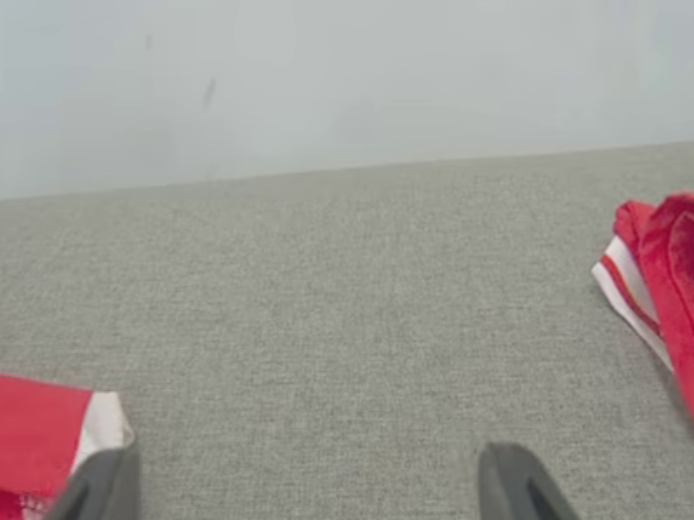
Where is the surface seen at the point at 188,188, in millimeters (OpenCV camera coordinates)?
(-81, -36, 452)

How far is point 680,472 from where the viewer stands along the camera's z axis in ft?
0.736

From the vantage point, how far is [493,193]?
39.5cm

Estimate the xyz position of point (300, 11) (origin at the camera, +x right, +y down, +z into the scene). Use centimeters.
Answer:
(-2.9, -15.1, 57.2)

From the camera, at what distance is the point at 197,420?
26.2 centimetres

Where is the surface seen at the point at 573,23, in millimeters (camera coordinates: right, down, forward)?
(140, -143, 567)

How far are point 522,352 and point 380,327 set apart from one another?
1.97 inches

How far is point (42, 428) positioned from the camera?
227 millimetres

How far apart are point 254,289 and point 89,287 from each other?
69 mm

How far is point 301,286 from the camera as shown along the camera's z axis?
0.328 metres

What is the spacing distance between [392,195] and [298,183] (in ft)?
0.180

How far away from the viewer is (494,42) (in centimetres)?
57.4

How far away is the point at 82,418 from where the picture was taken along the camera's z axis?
233 mm

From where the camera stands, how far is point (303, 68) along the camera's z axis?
58.7 centimetres

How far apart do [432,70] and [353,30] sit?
0.056m

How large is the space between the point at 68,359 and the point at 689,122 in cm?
45.0

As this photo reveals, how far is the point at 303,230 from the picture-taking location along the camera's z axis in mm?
375
